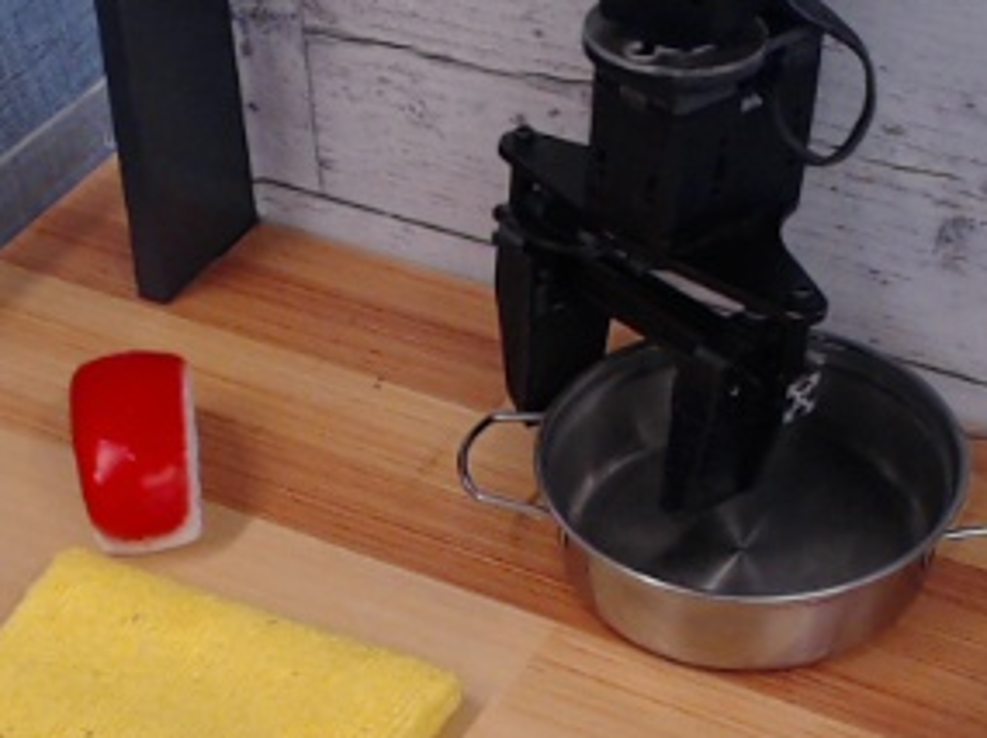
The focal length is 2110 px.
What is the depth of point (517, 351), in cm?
52.2
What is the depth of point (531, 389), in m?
0.531
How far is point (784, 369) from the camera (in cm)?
46.8
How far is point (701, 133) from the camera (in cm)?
45.8
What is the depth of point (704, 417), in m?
0.476
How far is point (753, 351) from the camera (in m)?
0.468
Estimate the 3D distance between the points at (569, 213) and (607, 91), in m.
0.052
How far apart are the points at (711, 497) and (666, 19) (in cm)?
11.5
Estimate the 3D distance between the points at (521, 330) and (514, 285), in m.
0.012
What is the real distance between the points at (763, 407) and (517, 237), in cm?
7.7
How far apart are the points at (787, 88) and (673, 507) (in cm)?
9.9
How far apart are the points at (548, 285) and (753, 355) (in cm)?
6.9
